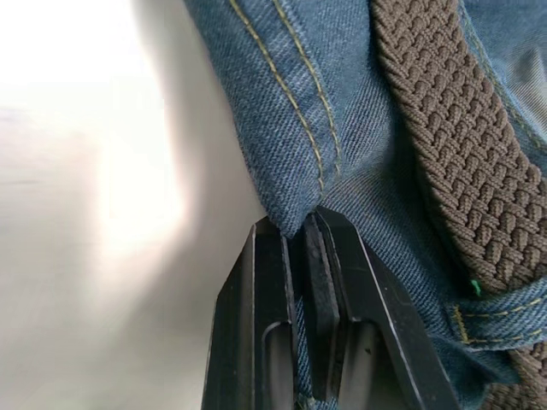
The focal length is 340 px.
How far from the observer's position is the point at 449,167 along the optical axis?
91mm

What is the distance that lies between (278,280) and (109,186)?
50 millimetres

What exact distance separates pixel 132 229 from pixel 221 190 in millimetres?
25

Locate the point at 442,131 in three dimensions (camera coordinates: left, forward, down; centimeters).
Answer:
(-4.7, 9.3, -2.0)

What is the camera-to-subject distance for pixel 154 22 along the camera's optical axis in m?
0.084

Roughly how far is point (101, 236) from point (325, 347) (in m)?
0.060

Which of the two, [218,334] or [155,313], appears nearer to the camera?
[218,334]

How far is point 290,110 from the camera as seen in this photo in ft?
0.244

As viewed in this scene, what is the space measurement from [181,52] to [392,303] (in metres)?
0.078

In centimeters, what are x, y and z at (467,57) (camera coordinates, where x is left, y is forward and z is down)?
(-5.8, 9.9, -4.4)

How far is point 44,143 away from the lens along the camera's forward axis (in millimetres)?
78

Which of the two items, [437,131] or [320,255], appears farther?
[437,131]

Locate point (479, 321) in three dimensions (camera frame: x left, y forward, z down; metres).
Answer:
(-0.050, 0.079, 0.028)

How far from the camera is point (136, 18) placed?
8.3 cm

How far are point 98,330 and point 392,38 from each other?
11.3cm

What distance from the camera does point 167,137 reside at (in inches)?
3.43

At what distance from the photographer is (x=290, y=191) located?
76 millimetres

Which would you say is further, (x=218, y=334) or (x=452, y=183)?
(x=452, y=183)

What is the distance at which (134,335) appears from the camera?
0.087m

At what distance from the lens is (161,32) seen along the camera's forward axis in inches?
3.33
